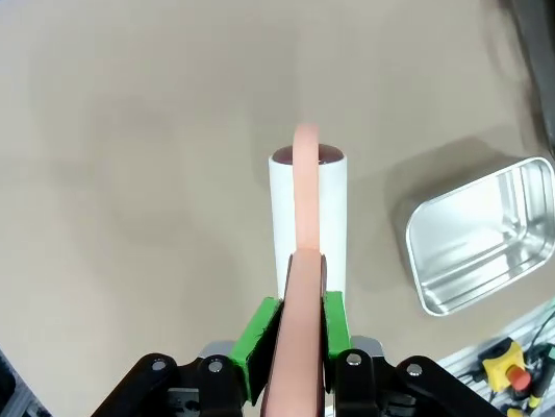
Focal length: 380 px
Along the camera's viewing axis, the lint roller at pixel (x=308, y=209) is 17.0 centimetres out.
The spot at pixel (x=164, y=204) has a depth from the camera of 35.2 centimetres.
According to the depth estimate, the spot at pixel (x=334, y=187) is 18.7 centimetres from the camera.
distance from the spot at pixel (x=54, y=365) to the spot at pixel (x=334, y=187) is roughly 42.5 centimetres
